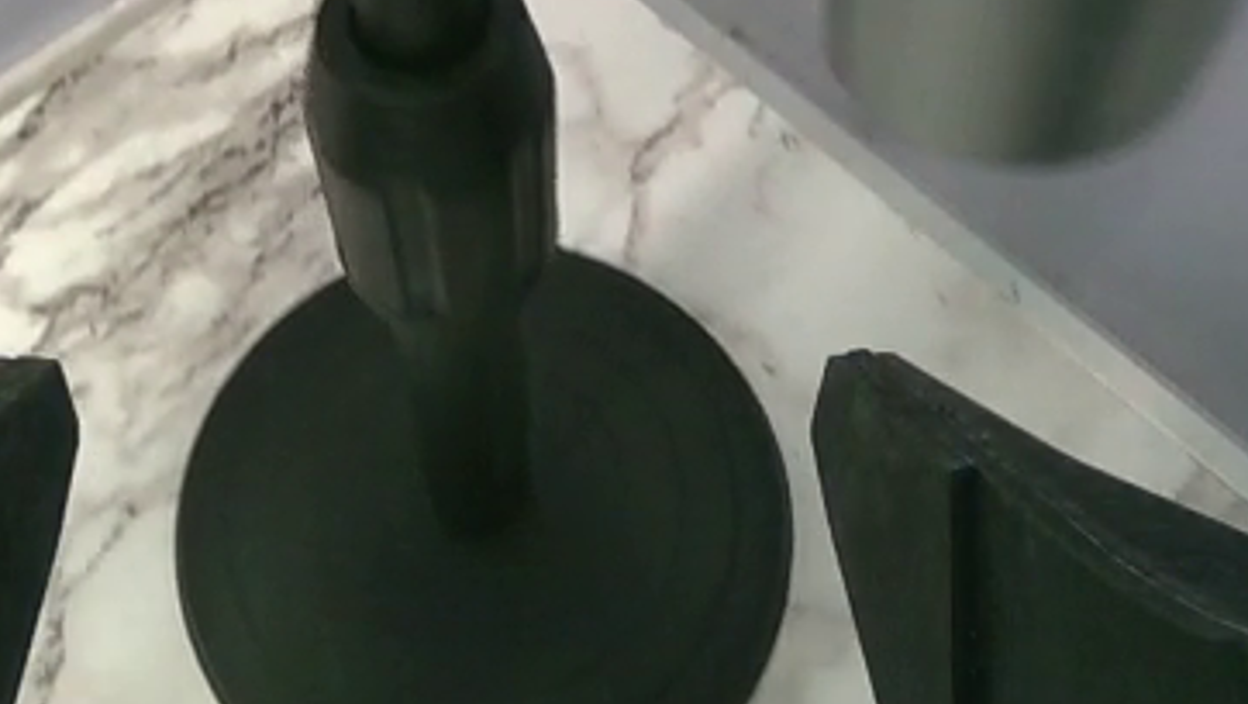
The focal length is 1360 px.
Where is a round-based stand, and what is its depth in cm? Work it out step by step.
Position in the image: (498, 691)
Edge pixels: (181, 599), (789, 517)
Size in the image = √((789 − 181)² + (599 − 517)²) = 614 px
True size ≈ 10.8 cm
Distance from the camera = focal length × true size / size in the image = 1360 × 10.8 / 614 = 23.9 cm
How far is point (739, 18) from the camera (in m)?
0.32
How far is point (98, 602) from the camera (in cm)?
24.6
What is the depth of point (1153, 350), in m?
0.28
